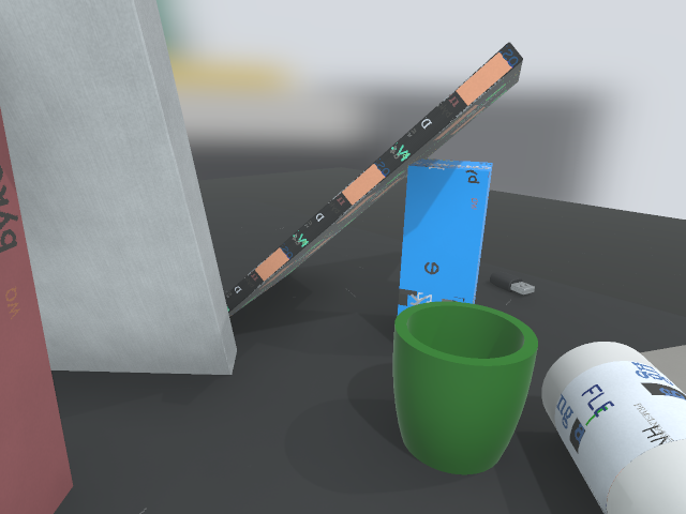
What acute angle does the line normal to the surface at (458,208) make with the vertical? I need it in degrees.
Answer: approximately 90 degrees
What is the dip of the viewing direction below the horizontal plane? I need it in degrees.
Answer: approximately 18 degrees
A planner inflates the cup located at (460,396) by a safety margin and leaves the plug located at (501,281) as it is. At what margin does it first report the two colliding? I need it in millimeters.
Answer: approximately 152 mm
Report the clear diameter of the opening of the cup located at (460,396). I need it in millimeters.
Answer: approximately 44 mm
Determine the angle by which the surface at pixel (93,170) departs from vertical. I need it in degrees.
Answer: approximately 26 degrees
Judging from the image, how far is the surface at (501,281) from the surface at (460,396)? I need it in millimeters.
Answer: approximately 214 mm
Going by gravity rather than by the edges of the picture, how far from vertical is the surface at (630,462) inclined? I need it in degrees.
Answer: approximately 33 degrees
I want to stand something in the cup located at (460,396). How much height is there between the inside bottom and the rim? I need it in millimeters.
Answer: approximately 48 mm
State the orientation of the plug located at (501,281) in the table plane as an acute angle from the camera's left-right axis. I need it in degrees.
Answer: approximately 59 degrees
